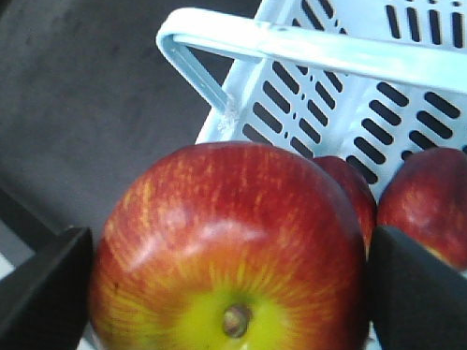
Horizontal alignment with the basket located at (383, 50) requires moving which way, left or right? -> The answer is right.
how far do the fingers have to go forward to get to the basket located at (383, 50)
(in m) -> 0.046 meters ahead.
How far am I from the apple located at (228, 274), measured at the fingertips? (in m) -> 0.027 meters in a straight line.
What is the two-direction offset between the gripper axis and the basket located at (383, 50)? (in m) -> Move 0.049 meters to the right and 0.047 meters up.
